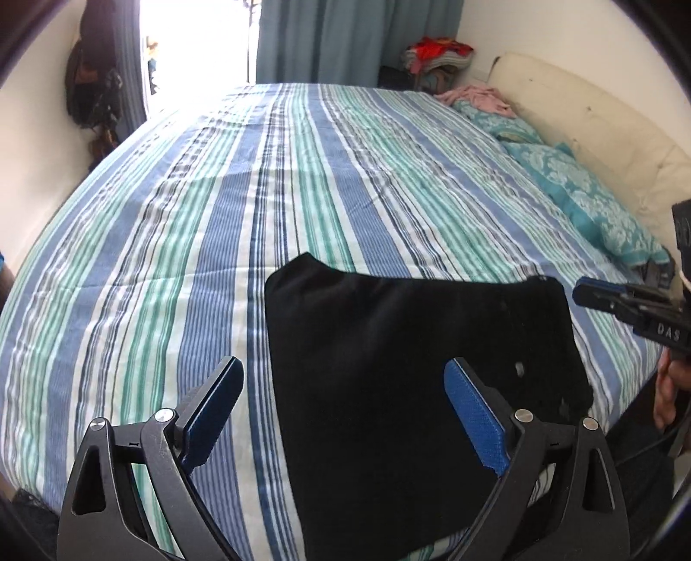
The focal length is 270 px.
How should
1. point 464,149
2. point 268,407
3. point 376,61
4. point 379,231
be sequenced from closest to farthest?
point 268,407
point 379,231
point 464,149
point 376,61

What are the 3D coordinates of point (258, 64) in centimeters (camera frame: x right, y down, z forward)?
(-68.3, -180.2, 152.8)

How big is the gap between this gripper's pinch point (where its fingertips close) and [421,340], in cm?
9.5

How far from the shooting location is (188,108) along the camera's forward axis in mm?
807

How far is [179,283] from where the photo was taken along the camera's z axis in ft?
0.89

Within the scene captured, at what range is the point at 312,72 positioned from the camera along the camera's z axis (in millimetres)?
1689

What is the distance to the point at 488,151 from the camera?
77.4 centimetres

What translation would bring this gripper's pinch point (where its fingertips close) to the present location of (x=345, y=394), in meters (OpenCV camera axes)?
(0.002, 0.043, 0.049)

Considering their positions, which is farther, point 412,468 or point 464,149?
point 464,149

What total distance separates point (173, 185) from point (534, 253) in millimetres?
696

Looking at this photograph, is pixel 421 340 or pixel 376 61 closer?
pixel 421 340

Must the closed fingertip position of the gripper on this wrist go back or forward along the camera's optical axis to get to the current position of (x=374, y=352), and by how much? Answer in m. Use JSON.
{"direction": "forward", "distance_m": 0.065}

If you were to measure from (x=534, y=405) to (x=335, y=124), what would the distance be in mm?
818

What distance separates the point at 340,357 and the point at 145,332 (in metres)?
0.20

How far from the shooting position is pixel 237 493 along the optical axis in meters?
0.14

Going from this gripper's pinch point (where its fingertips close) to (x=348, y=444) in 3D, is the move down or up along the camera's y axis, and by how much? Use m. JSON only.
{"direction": "down", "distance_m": 0.078}

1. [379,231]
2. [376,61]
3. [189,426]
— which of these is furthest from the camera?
[376,61]

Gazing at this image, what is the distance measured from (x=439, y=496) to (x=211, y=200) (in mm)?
479

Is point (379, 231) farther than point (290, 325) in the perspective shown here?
Yes

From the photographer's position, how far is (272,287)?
9.23 inches

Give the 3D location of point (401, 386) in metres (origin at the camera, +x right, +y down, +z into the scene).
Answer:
(0.043, 0.074, 0.183)

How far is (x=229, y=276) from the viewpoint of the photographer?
0.28m

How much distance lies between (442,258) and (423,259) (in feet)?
0.10

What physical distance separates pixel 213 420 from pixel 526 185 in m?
0.91

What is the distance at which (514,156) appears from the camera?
0.76 meters

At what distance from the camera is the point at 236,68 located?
5.914 feet

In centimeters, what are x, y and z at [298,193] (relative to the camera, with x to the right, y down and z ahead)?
(-7.3, -15.0, 41.4)
